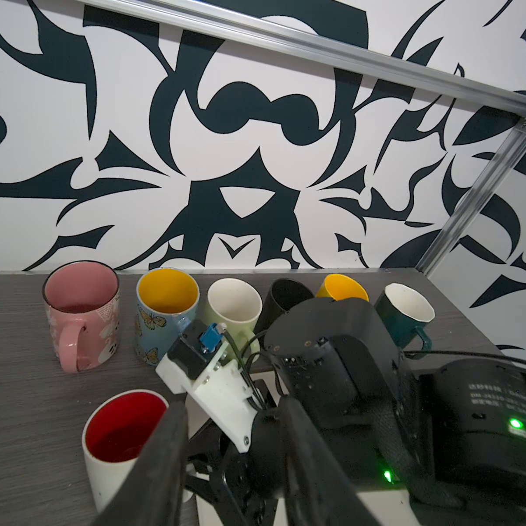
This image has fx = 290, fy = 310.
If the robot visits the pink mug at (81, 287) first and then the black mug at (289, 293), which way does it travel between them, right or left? Right
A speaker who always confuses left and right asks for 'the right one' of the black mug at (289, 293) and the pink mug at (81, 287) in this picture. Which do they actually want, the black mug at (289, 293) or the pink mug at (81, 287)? The pink mug
